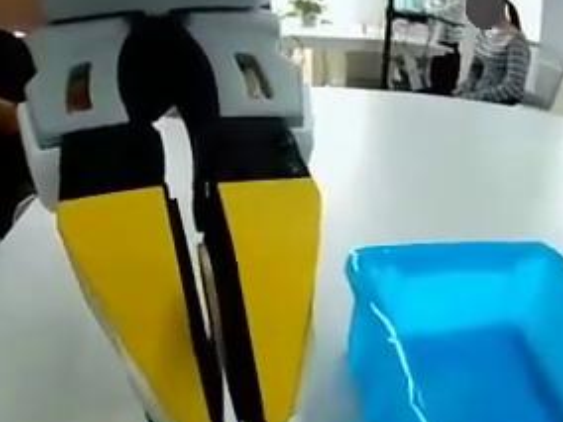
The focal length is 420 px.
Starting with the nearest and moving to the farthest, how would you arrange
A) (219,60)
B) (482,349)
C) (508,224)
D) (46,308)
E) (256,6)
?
(219,60)
(256,6)
(482,349)
(46,308)
(508,224)

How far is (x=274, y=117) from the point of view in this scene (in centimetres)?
10.1

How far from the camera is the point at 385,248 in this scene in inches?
7.17

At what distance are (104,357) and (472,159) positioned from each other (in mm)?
434

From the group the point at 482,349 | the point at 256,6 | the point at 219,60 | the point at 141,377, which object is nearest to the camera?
the point at 141,377

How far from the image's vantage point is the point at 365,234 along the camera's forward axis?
11.68 inches

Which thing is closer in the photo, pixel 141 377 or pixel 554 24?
pixel 141 377

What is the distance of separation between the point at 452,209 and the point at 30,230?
1.157 feet

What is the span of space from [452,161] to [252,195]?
16.26 inches

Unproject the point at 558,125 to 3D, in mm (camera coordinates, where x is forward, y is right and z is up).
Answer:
(699, 555, 190)

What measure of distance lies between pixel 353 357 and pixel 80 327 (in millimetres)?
145

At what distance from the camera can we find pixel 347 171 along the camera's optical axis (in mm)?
398

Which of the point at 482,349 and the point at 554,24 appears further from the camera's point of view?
the point at 554,24

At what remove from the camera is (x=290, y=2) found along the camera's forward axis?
296.8 cm

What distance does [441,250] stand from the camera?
18.6 centimetres

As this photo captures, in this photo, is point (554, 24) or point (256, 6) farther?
point (554, 24)

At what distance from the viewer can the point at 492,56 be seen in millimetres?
1836

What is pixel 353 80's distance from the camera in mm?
2760

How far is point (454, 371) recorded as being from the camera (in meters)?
0.18

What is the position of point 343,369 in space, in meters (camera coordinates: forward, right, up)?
(0.186, 0.031, -0.074)

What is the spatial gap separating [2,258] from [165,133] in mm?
280

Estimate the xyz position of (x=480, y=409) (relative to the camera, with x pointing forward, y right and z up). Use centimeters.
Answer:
(16.1, 9.4, -8.7)

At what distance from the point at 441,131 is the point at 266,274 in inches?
21.18
